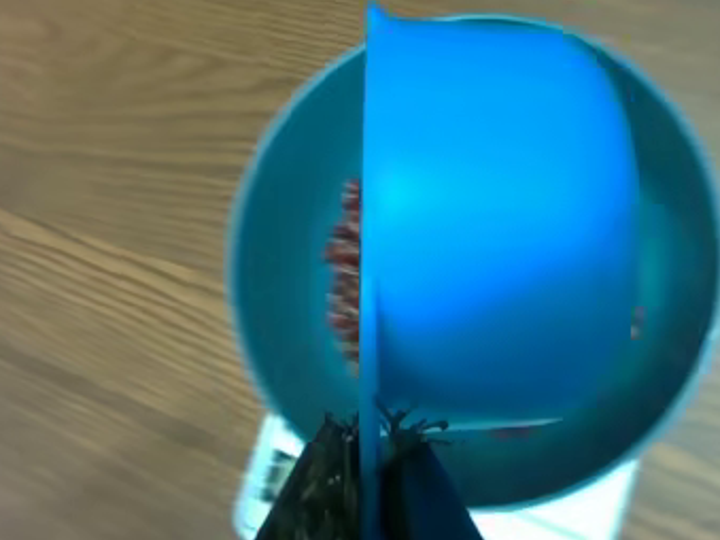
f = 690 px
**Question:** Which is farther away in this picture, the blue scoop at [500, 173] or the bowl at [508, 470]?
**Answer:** bowl

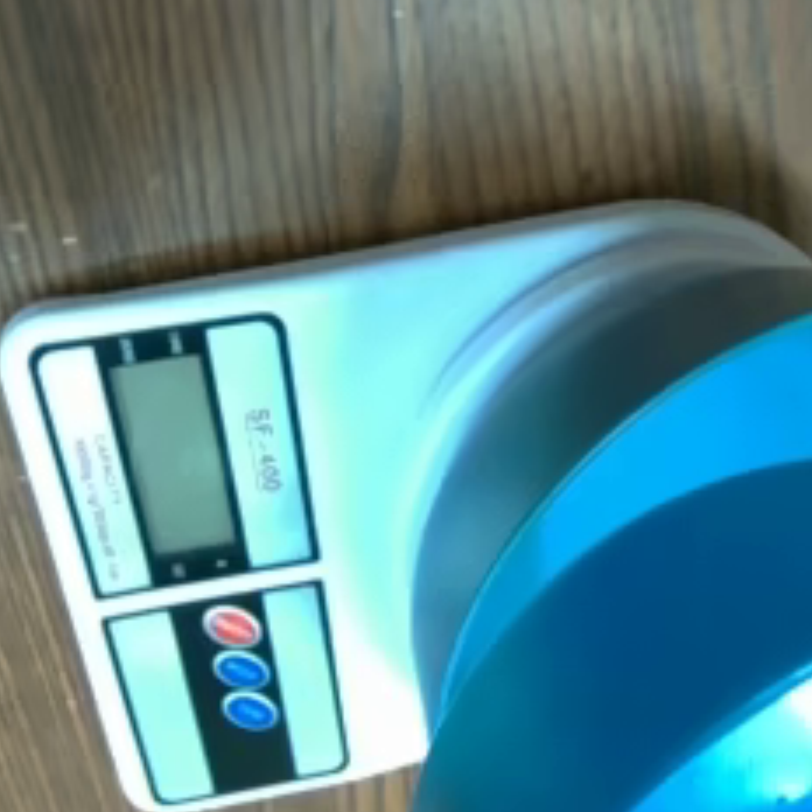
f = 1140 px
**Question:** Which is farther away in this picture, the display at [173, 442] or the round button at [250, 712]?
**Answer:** round button

